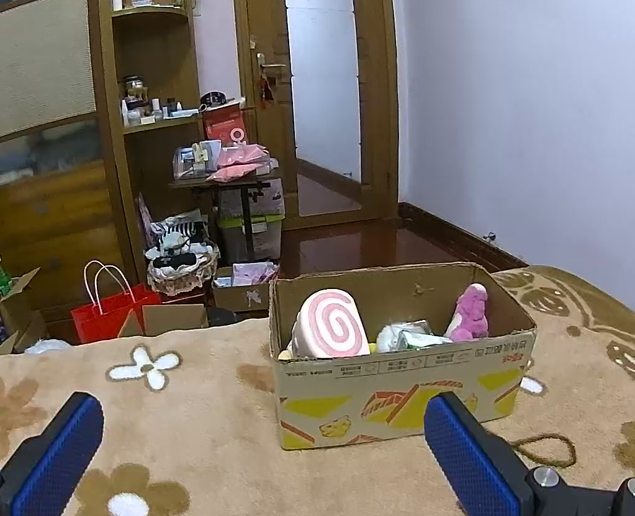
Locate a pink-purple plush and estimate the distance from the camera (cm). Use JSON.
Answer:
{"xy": [472, 312], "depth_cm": 38.4}

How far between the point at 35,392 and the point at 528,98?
1.807 meters

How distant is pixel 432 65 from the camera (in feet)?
6.086

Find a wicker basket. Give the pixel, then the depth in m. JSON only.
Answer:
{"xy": [183, 265], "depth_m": 1.274}

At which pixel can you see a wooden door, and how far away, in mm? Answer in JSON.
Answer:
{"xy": [319, 67], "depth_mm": 1956}

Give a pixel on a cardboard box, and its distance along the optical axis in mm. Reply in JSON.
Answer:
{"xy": [400, 395], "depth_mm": 307}

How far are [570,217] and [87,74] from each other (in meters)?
1.839

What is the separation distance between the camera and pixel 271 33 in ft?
5.748

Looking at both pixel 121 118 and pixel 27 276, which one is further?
pixel 121 118

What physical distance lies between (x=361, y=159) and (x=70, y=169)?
1.587m

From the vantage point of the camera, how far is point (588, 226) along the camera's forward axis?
1.194 meters

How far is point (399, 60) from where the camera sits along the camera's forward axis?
2071mm

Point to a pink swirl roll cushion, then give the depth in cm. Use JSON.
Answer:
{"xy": [332, 324], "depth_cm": 31.4}

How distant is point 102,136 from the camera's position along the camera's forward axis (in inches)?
43.85

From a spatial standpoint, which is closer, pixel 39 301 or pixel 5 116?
pixel 5 116

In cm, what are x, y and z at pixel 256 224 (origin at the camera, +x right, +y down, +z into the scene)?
(-26.5, -14.8, 164.8)

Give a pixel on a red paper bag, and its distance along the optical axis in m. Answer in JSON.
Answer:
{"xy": [108, 312], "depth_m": 0.826}

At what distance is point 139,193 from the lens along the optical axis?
1406 mm

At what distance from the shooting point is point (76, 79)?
100.5cm

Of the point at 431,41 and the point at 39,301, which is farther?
the point at 431,41

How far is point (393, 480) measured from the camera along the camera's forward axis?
0.951 ft

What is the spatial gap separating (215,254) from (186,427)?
3.622 ft

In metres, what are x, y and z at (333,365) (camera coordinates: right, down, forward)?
(0.013, 0.081, 0.284)
